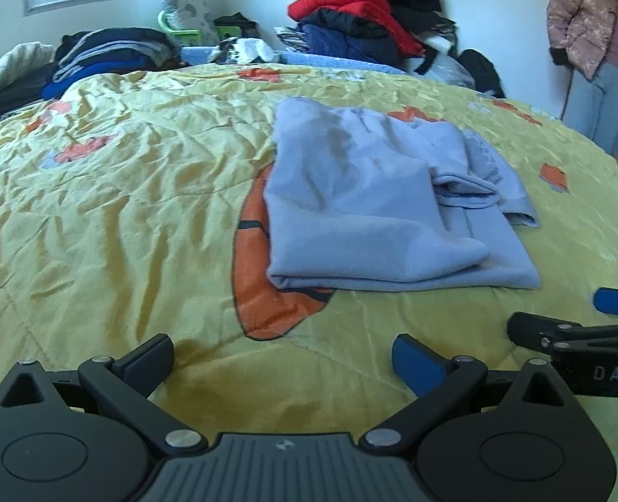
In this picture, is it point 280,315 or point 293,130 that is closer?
point 280,315

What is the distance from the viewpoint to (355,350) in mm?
153

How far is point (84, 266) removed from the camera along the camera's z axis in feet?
0.560

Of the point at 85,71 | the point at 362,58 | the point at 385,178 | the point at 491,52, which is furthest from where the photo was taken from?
the point at 491,52

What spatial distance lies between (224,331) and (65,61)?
793mm

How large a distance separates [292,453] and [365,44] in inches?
66.03

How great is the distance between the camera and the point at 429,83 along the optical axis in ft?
2.305

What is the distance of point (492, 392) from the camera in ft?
0.271

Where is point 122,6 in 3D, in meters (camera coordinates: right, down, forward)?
(-1.178, -1.622, 1.545)

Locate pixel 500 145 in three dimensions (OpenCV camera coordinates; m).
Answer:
(0.279, -0.152, 0.421)

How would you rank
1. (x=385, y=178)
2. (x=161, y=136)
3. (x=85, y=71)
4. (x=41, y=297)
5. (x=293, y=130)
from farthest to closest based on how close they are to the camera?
(x=85, y=71) > (x=161, y=136) > (x=293, y=130) > (x=385, y=178) > (x=41, y=297)

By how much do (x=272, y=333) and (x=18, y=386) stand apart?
112 mm

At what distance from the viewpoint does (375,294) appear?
18.0 centimetres

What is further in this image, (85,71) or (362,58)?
(362,58)

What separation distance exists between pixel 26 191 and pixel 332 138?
284 millimetres

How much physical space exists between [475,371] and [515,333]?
100 mm

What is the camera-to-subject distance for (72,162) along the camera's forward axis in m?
0.276

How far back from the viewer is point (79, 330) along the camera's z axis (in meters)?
0.138

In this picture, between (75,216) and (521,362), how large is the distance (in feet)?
0.996

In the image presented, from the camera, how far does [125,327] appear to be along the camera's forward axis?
0.477ft

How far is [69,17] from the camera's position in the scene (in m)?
1.275

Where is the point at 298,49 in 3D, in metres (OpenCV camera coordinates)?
(-0.038, -1.010, 1.497)

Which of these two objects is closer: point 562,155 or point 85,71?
point 562,155
